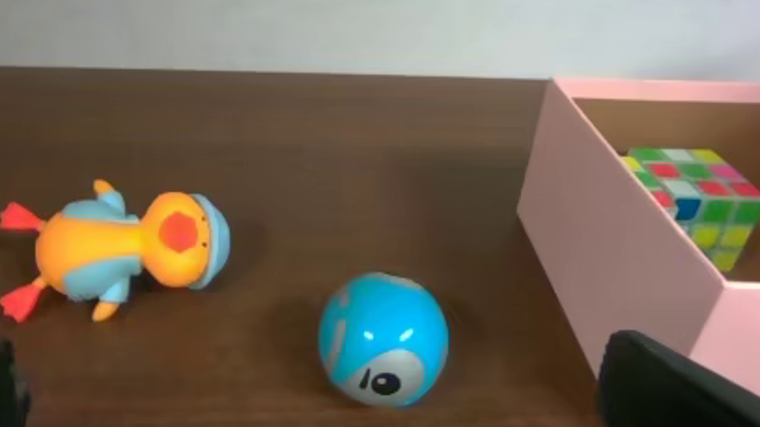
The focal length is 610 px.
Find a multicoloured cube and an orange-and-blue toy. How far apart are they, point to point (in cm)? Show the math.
Multicoloured cube: at (691, 179), depth: about 35.5 cm
Orange-and-blue toy: at (98, 243), depth: about 31.2 cm
Gap in the image plane: about 33.5 cm
Depth gap = 35.5 - 31.2 = 4.3 cm
Distance = sqrt(gap in the image plane^2 + depth gap^2) = sqrt(33.5^2 + 4.3^2) = 33.8 cm
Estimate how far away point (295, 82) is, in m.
0.606
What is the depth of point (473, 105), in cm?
57.1
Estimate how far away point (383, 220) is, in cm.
41.2
